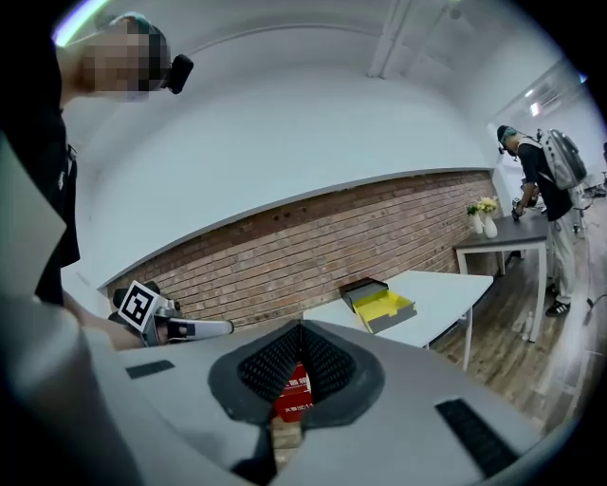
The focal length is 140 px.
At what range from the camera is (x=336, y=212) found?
36.64 inches

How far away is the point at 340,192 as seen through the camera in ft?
3.10

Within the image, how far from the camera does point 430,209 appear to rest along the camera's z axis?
3.131ft

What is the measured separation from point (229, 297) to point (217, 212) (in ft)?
1.81

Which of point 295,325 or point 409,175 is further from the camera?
point 409,175

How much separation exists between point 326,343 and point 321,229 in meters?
0.87

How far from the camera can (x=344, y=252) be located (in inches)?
35.72

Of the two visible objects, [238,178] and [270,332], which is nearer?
[270,332]

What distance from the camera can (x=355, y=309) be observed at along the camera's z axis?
23.22 inches

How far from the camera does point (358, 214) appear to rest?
93.3 cm

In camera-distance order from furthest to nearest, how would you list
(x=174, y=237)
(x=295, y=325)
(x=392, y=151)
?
1. (x=392, y=151)
2. (x=174, y=237)
3. (x=295, y=325)

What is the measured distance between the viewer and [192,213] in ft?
2.52

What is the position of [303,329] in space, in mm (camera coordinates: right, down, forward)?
(1, 59, 96)

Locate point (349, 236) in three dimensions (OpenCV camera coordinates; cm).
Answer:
(30.5, -7.5, 91.8)

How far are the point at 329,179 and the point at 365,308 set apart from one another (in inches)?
28.86

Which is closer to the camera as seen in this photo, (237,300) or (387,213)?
(237,300)

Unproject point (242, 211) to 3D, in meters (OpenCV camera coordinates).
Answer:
(-0.351, -0.214, 0.778)

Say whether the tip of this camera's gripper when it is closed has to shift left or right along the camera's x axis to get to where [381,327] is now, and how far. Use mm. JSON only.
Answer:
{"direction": "right", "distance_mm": 273}

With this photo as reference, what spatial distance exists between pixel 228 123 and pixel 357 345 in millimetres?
1366

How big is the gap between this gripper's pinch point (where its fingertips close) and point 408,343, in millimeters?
424

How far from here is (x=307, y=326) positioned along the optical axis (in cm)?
9.5

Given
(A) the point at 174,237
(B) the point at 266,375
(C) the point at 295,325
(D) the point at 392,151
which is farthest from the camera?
(D) the point at 392,151

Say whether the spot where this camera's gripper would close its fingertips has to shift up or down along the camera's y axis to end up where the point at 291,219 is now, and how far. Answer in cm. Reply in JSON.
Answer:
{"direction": "up", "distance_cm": 23.8}

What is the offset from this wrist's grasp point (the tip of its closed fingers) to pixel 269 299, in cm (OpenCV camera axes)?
(-20.5, 27.3, 76.5)

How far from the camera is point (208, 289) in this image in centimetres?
86.8

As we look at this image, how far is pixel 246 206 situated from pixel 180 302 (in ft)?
2.91

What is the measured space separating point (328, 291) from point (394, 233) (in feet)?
2.04
